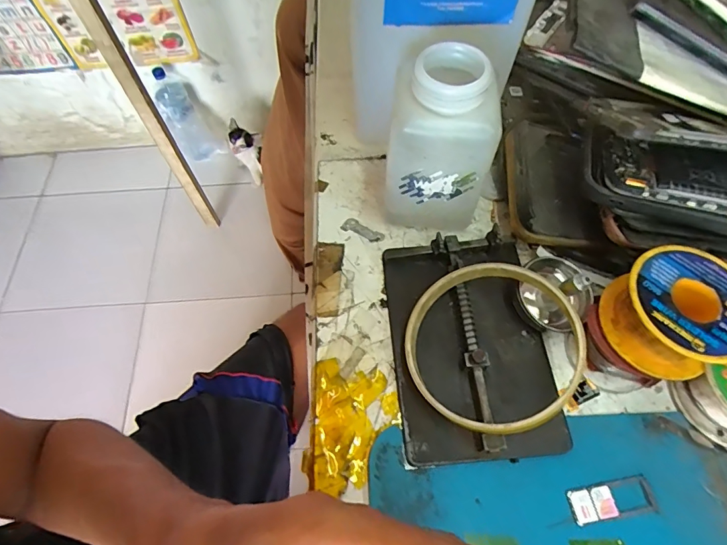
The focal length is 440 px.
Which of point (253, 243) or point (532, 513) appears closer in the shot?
point (532, 513)

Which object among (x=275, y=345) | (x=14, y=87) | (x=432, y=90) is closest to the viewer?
(x=432, y=90)

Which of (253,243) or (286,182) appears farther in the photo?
(253,243)

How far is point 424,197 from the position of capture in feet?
0.770

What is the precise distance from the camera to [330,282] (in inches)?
9.90

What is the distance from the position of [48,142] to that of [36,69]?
0.345 meters

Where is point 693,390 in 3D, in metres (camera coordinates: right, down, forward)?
(0.164, 0.059, 0.216)

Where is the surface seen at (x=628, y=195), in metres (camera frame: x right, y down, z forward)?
(0.130, -0.037, 0.213)

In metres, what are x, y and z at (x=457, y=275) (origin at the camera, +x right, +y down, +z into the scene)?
(0.050, 0.002, 0.230)

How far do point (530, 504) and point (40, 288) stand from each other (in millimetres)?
2026

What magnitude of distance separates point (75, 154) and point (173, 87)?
1.740 ft

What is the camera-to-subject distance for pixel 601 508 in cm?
19.6

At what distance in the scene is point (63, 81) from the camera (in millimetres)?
1443

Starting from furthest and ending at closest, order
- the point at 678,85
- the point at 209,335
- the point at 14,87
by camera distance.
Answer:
the point at 14,87 > the point at 209,335 > the point at 678,85

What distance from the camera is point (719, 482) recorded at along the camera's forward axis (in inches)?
7.88

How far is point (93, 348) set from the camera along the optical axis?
1.360 metres

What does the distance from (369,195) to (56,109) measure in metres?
1.732

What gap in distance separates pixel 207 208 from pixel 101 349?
55.2 centimetres

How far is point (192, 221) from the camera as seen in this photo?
1629 mm

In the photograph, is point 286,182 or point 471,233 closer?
point 471,233

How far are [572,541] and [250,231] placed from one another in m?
1.559

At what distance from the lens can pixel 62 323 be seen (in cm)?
132.8

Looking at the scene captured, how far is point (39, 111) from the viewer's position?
1.539 m
